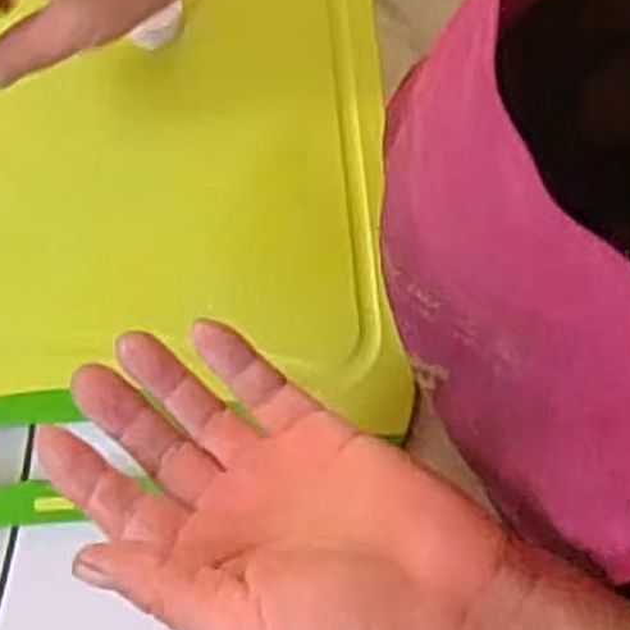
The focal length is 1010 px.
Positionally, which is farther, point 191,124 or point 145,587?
point 191,124

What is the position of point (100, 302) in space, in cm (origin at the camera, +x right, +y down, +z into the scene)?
(-9.2, -0.5, 43.0)

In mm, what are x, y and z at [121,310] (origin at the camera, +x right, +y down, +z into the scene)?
(-83, -2, 432)

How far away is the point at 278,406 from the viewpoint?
34.2 centimetres

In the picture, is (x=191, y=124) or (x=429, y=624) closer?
(x=429, y=624)

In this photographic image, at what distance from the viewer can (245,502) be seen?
33.1cm

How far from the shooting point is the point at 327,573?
11.44 inches

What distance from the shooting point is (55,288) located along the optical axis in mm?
428

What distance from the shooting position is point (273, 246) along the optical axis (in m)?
0.445

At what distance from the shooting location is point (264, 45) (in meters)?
0.441

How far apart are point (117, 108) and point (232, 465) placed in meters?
0.180

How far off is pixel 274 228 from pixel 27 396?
5.02 inches

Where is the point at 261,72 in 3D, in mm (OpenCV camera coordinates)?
(-23, -108, 443)

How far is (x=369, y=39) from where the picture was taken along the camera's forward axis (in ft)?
1.444

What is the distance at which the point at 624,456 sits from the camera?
260 mm

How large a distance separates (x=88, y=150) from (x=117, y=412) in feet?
0.486

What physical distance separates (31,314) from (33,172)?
6.3 centimetres

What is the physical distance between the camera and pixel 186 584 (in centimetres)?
28.9

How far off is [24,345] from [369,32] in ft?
0.659

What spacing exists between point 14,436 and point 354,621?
19.4 centimetres
